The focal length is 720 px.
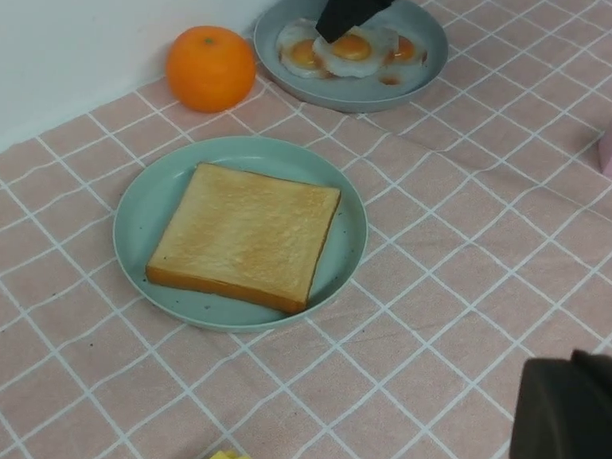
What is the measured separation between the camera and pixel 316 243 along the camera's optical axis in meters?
0.53

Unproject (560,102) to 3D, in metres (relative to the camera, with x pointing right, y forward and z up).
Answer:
(0.253, 0.723, 0.127)

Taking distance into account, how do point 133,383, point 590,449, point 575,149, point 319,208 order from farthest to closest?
point 575,149, point 319,208, point 133,383, point 590,449

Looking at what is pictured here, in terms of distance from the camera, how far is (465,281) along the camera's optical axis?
55.9cm

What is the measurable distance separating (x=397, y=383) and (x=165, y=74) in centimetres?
35.0

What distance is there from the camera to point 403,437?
1.519ft

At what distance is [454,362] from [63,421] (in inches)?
10.42

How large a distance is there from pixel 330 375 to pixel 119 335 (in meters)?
0.15

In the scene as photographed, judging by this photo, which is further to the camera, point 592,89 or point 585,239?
point 592,89

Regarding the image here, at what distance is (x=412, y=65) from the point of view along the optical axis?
71.3 centimetres

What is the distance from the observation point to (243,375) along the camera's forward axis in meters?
0.49

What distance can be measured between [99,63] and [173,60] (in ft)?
0.21

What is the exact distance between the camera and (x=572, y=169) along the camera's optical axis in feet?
2.15

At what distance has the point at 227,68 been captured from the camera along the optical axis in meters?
0.63

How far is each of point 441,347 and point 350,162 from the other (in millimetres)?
205

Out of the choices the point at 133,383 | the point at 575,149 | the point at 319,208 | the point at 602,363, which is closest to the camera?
the point at 602,363

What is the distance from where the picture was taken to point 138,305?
0.52 meters

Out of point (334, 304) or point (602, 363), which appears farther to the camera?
point (334, 304)

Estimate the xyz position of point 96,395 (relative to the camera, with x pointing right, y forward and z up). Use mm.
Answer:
(-138, 471, -109)

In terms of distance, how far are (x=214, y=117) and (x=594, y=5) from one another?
18.85 inches

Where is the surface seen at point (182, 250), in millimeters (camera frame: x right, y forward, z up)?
(-90, 523, -15)

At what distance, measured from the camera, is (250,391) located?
480 millimetres

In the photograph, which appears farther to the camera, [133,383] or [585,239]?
[585,239]
